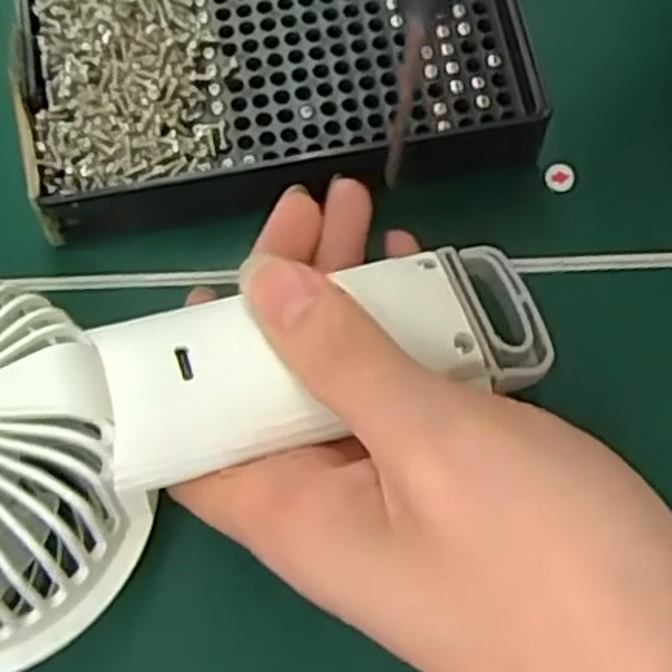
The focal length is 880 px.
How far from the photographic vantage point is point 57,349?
0.616ft

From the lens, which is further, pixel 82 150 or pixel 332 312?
pixel 82 150

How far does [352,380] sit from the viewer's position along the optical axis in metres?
0.17

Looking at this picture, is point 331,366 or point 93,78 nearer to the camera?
point 331,366

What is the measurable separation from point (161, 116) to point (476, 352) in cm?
11.1

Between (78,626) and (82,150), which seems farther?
(82,150)

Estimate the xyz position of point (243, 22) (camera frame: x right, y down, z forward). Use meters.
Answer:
(-0.027, -0.091, 0.261)

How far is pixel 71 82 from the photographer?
247 mm

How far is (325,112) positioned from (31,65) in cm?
8.3

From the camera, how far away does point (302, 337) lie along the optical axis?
18.4 cm

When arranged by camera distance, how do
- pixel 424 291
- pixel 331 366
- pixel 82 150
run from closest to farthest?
pixel 331 366 < pixel 424 291 < pixel 82 150

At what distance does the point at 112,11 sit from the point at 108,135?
1.46 inches

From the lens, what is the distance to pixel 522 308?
8.60 inches

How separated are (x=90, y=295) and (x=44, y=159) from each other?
0.04m

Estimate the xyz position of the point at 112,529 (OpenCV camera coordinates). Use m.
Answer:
(-0.050, 0.043, 0.195)

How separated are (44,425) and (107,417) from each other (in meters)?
0.01

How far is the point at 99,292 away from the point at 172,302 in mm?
21

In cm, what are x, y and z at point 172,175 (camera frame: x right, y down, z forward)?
(-4.5, -4.3, 24.2)

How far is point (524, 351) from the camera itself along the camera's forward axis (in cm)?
21.3

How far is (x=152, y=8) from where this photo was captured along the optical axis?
256 millimetres

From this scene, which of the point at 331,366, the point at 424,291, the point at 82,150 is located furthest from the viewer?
the point at 82,150

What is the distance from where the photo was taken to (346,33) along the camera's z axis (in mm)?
260

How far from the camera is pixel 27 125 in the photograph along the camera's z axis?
0.791ft
